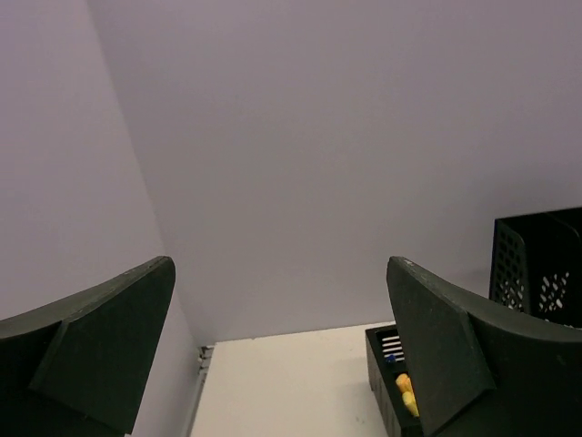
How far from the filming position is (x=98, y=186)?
1.731 feet

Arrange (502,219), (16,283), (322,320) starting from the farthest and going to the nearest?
(322,320) → (502,219) → (16,283)

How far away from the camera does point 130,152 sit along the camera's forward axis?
0.635 meters

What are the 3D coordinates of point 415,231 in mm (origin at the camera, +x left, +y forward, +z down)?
(-246, 719, 17)

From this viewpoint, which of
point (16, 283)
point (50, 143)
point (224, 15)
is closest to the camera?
point (16, 283)

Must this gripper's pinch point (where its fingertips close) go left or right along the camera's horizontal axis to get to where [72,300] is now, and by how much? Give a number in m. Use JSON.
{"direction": "left", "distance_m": 0.054}

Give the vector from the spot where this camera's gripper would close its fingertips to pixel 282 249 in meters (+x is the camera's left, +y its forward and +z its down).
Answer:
(0.017, 0.582, 0.038)

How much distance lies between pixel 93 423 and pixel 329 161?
0.602m

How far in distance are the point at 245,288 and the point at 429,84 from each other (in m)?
0.533

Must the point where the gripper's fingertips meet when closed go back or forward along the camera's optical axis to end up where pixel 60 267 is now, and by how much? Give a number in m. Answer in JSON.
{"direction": "forward", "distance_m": 0.278}

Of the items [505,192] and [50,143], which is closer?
[50,143]

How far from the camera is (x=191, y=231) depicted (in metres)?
0.713

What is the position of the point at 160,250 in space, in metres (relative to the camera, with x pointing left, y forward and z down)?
(0.266, 0.708, 0.055)

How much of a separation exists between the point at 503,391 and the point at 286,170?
2.008 feet

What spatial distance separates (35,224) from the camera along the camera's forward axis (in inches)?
15.67

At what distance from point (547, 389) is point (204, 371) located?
0.806m

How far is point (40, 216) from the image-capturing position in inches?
16.03

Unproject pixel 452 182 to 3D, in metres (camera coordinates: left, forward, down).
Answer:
(-0.304, 0.677, -0.078)

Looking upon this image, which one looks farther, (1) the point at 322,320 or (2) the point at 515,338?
(1) the point at 322,320

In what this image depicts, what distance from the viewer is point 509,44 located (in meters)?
0.580

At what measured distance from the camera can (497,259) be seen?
62.0cm

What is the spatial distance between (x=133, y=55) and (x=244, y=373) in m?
0.625

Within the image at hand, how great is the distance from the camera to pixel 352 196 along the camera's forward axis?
685mm

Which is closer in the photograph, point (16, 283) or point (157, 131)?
point (16, 283)

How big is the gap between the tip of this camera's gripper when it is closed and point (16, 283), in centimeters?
35.6

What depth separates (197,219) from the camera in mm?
702

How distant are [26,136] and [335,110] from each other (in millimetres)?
447
